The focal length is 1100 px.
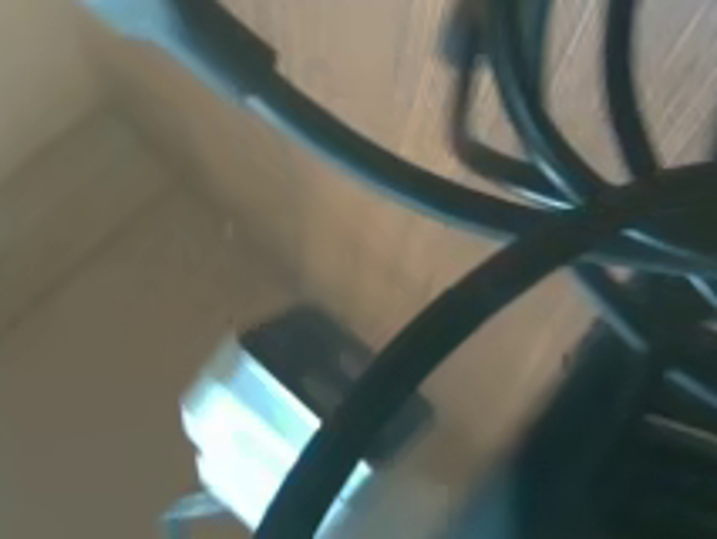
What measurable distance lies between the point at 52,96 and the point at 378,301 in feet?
1.241

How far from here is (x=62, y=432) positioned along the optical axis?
967mm

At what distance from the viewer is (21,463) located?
959 millimetres

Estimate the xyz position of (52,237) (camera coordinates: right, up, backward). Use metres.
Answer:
(-0.291, 0.030, -1.009)

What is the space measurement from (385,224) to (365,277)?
12.7cm

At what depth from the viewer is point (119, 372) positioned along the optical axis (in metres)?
0.980

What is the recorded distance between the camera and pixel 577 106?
0.410 m

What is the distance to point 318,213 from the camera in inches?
30.07

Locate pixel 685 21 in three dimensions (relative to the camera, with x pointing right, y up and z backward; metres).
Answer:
(0.094, 0.072, -0.332)

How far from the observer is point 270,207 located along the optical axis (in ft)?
2.804

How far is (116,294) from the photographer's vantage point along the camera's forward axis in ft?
3.271

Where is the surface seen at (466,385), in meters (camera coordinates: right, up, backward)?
(0.074, -0.083, -0.790)

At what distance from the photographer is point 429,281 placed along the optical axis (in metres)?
0.686

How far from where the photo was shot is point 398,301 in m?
0.769
